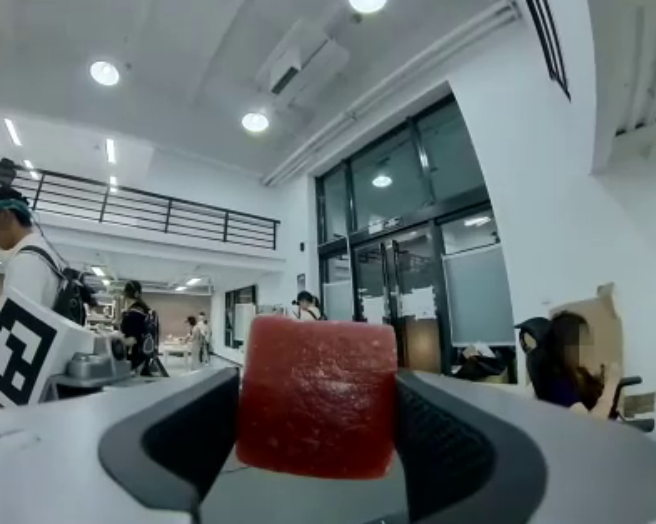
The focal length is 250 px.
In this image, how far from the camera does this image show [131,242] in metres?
4.067

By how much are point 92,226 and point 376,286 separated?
5.290 metres

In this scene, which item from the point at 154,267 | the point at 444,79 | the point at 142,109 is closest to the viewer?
the point at 444,79

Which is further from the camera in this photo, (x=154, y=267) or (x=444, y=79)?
(x=154, y=267)

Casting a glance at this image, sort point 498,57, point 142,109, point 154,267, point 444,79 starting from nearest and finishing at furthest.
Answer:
1. point 498,57
2. point 444,79
3. point 142,109
4. point 154,267

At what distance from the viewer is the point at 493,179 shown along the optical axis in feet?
8.817

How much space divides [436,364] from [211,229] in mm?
5032

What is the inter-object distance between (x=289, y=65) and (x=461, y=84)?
255.2 centimetres

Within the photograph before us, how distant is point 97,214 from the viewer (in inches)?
146.97

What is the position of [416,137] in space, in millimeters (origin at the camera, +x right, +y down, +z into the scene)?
(1532, -2117, 3915)

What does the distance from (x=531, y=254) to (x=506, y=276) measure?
52.6 cm

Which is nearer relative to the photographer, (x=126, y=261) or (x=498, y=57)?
(x=498, y=57)

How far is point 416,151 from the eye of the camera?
3.922 m

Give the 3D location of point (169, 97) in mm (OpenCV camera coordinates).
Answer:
(-3507, -3619, 4352)

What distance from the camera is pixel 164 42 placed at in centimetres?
310.9

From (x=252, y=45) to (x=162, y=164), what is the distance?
3.137 meters

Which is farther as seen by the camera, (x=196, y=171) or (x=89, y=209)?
(x=196, y=171)

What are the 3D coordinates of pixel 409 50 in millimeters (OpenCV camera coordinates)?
(1438, -3595, 3413)

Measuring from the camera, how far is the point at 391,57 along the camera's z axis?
371.0 centimetres

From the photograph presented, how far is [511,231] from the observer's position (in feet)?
8.241

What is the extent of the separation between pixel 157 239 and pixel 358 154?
174.34 inches

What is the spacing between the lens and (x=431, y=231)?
359.4cm

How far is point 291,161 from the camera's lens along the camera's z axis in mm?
5428
